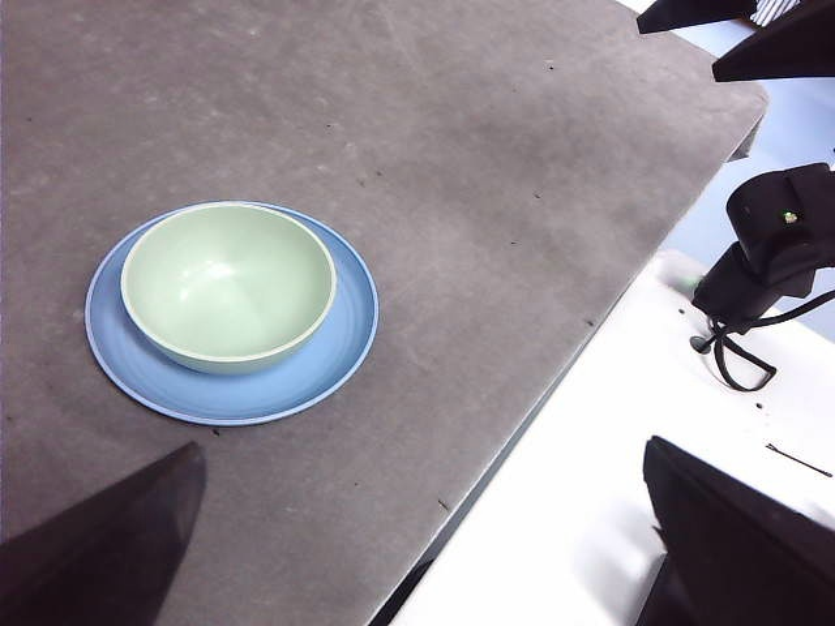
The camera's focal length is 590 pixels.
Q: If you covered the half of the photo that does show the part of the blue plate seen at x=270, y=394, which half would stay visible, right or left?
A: right
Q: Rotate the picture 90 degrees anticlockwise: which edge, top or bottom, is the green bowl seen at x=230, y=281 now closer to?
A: bottom
